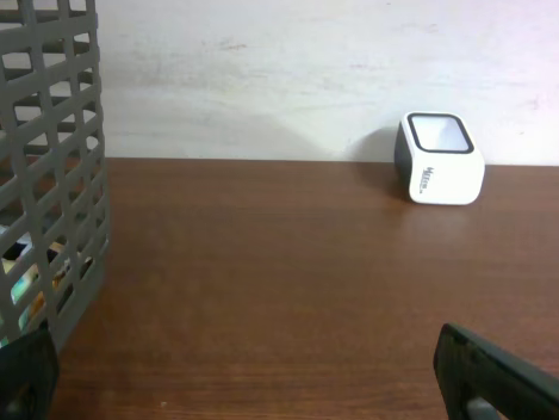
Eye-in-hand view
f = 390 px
Is the spot at (467, 153) more distant from the camera than 300 millimetres?

Yes.

For this image, determine the depth of the spot at (382, 304). Answer in mm. Just the number.

359

Let me know the depth of the spot at (207, 24). Answer in mm. Just the number.

533

What distance separates the spot at (339, 23) from the camera in mm? Just the number.

540

Work out how far the spot at (85, 261) is from the camera's viewpoint. Answer in mm. Just the number.

292

What is the depth value of the spot at (385, 286) in mm? Just the number.

381

Distance from the spot at (207, 24) to the spot at (85, 261) in mm? Just the number.

388

